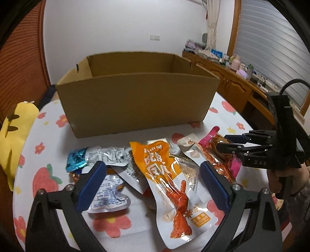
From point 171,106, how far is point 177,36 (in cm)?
222.5

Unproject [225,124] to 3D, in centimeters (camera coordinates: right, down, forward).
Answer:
(20.5, -1.3, 29.8)

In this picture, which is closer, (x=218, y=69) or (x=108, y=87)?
(x=108, y=87)

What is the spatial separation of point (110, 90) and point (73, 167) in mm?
130

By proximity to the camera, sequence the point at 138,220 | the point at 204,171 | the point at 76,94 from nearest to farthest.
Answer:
the point at 204,171 → the point at 138,220 → the point at 76,94

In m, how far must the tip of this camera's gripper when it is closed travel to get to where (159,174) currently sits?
0.03

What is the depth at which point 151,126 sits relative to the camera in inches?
9.81

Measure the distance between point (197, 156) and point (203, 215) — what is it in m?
0.10

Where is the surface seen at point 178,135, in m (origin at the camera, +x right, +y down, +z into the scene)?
(0.051, 0.015, 0.249)

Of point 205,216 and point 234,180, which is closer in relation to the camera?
point 205,216

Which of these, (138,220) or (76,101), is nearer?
(138,220)

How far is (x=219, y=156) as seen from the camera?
0.653ft

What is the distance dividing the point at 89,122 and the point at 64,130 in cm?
9.6

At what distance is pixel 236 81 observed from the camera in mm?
1083

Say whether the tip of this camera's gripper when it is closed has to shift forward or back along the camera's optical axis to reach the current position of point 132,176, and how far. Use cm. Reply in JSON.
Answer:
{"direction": "forward", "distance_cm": 2.8}

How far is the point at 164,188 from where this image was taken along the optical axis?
0.13 metres

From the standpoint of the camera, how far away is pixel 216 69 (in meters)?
1.33

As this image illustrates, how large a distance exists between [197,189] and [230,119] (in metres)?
0.26

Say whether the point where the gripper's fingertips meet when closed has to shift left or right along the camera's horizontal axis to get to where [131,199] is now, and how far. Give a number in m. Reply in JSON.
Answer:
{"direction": "left", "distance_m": 0.032}

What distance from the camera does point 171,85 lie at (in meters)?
0.19

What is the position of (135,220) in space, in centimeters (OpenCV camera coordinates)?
(-2.5, 12.5, 12.5)

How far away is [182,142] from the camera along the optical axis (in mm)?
210

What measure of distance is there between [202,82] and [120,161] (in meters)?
0.20

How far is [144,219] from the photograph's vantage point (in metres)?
0.13

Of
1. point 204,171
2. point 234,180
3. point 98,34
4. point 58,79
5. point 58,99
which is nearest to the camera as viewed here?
point 204,171

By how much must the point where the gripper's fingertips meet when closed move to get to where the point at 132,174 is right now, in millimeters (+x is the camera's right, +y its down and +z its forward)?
(-31, 31, 30)

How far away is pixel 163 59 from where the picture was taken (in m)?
0.36
